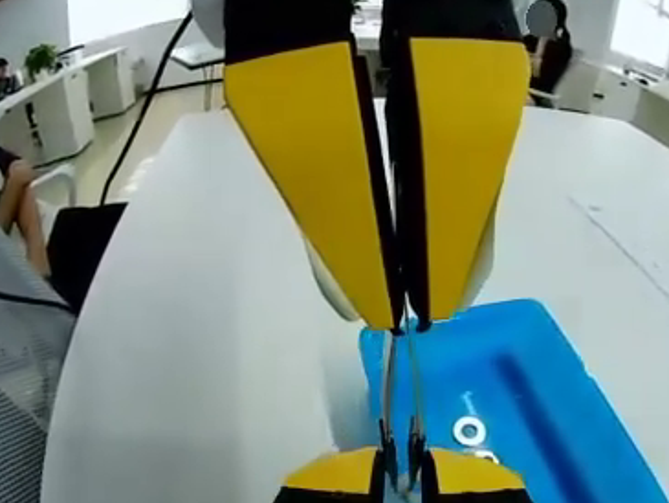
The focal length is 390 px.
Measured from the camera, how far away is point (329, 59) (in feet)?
0.189

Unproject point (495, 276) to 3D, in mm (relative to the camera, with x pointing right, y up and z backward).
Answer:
(144, -22, -326)

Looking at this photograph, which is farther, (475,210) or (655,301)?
(655,301)

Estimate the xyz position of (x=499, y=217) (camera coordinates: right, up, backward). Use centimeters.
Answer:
(18.2, 4.0, -40.4)

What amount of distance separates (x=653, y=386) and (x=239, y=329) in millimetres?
328

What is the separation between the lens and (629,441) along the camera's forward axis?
0.137 m

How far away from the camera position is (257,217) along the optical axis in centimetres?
40.9

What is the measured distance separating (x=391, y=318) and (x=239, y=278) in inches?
11.16

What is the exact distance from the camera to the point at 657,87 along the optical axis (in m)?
2.057

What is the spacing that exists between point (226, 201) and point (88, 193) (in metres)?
2.286

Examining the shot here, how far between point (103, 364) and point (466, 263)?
11.59 inches

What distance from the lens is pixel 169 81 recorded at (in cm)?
390.0

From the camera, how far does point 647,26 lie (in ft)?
10.185

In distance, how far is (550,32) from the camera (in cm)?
167.6

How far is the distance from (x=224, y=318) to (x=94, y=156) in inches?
124.03

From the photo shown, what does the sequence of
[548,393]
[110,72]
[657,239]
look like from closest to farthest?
1. [548,393]
2. [657,239]
3. [110,72]

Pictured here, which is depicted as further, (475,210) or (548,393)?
(548,393)

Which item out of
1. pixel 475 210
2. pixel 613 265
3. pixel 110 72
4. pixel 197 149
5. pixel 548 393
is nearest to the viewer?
pixel 475 210

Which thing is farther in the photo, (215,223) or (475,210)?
(215,223)

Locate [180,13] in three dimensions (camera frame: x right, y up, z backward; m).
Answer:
(-1.825, 2.592, -3.477)

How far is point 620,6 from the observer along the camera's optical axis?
297.4cm

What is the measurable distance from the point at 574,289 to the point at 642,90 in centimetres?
286.2

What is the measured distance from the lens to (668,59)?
10.971 ft
